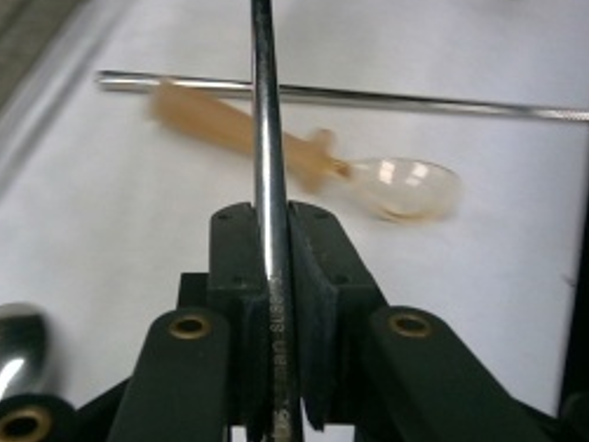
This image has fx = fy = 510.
Camera-to-point at (41, 351) range?
170 mm.

does the point at (191, 327) sit closer to the lens than the point at (437, 189) does
Yep.

I need the actual distance from the point at (357, 76) to the point at (41, 351), not the on-screen one.
175 mm.

